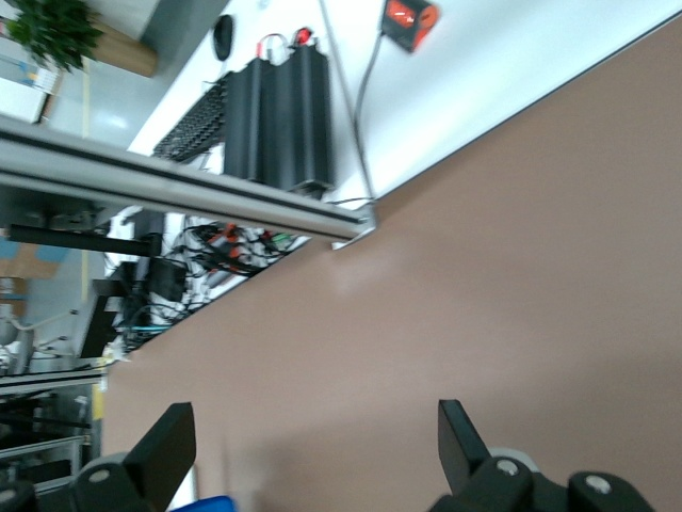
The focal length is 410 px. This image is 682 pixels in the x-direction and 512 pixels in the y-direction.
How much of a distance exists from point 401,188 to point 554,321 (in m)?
0.26

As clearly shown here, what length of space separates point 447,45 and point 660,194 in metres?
0.32

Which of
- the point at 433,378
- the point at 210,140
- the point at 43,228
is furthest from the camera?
the point at 43,228

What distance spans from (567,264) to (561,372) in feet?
0.35

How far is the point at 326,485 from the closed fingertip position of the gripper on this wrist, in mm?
516

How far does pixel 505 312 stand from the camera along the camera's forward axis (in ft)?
1.45

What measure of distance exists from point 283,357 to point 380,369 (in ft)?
0.70

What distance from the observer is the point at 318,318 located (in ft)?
2.13

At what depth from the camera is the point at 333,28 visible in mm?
698

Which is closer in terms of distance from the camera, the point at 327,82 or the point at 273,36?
the point at 327,82

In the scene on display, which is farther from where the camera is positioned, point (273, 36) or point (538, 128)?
point (273, 36)

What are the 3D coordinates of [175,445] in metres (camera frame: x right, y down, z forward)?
(-0.054, 0.060, 0.132)

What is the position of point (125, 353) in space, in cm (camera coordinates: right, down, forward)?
(-63.1, 27.7, 118.3)

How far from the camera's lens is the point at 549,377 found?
40.6 cm

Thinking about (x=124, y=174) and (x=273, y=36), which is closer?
(x=124, y=174)

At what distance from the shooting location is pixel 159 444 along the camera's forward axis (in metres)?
0.12

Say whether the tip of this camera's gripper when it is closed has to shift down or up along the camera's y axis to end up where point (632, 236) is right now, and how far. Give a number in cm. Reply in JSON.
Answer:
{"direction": "up", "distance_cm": 7.9}

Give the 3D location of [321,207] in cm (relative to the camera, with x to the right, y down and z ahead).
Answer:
(-2.8, -6.3, 51.9)

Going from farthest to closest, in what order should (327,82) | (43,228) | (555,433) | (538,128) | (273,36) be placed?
(43,228)
(273,36)
(327,82)
(538,128)
(555,433)

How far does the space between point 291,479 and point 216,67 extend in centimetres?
91.2

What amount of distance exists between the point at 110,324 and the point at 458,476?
50.72 inches

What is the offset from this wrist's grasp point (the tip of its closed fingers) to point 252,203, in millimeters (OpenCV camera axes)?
(-84, -116, 265)

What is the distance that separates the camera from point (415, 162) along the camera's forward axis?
54.9 cm

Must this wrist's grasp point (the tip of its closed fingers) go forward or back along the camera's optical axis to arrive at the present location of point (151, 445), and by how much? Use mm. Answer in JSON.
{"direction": "back", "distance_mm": 45}

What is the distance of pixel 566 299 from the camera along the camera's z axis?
1.321 feet

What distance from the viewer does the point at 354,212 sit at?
0.57m

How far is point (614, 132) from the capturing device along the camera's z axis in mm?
387
